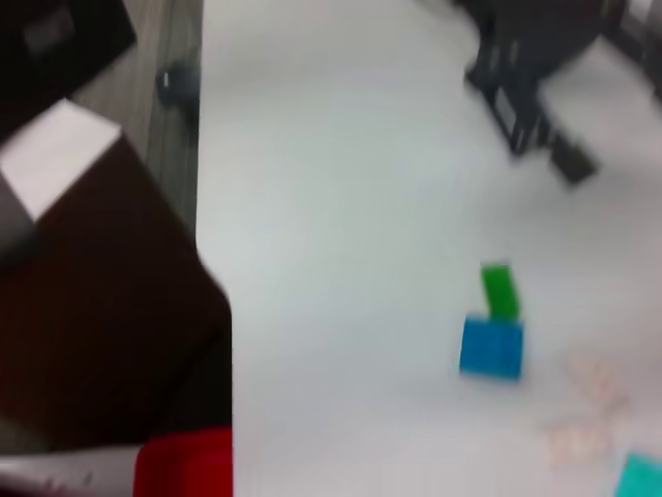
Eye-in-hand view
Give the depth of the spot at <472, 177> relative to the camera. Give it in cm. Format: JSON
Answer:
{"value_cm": 40.7}
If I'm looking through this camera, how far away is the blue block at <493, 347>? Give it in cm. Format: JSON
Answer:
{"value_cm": 33.3}
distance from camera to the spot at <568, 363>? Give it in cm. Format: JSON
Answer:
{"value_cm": 32.9}
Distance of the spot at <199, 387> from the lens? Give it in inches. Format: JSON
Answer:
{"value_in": 43.4}
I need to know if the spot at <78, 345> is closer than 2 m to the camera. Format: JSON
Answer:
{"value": true}
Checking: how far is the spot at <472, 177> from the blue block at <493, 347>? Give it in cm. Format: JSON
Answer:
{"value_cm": 12.3}
